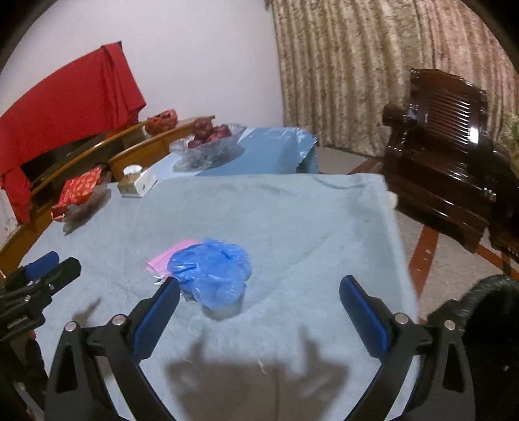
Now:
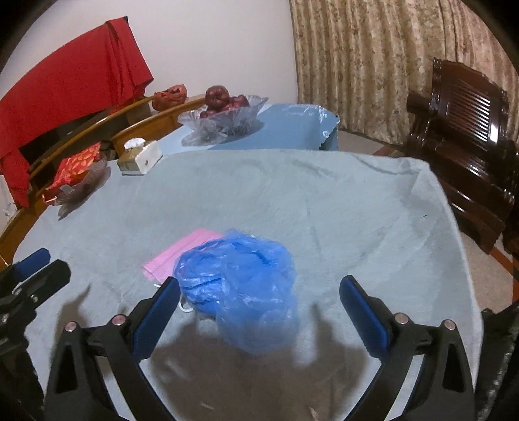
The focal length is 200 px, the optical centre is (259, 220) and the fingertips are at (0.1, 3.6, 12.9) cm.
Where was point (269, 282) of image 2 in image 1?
[228, 269]
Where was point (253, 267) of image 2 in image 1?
[218, 259]
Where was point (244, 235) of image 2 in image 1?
[215, 241]
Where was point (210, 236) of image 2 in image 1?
[192, 243]
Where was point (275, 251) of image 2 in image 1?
[235, 250]
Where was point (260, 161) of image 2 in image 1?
[235, 186]
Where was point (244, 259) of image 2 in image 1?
[212, 254]
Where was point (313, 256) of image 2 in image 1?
[267, 255]
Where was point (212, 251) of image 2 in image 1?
[192, 249]
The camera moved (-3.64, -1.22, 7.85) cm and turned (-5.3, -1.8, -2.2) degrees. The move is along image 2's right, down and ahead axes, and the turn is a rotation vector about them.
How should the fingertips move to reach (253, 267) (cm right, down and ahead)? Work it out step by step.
Match in image 1: (218, 259)
Lens distortion: too large to triangulate
Depth by eye ≈ 13.6 cm
Right of the camera = (x − centre x) × depth / focal length = (253 − 259) × 13.6 / 200 = -0.4 cm
Down from the camera = (y − centre y) × depth / focal length = (267 − 220) × 13.6 / 200 = 3.2 cm
Offset = (right, down, depth) − fingertips = (-0.4, 3.2, 13.6) − (0.1, 3.6, 12.9) = (-0.5, -0.4, 0.7) cm
Would closing now pinch that exact spot? maybe
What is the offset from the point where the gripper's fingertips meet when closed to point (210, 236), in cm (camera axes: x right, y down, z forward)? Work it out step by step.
Match in image 1: (192, 243)
Lens distortion: too large to triangulate
Depth by eye ≈ 20.3 cm
Right of the camera = (x − centre x) × depth / focal length = (210 − 259) × 20.3 / 200 = -5.0 cm
Down from the camera = (y − centre y) × depth / focal length = (236 − 220) × 20.3 / 200 = 1.6 cm
Offset = (right, down, depth) − fingertips = (-5.0, 1.6, 20.3) − (0.1, 3.6, 12.9) = (-5.1, -2.0, 7.4) cm
Would closing now pinch that exact spot? no
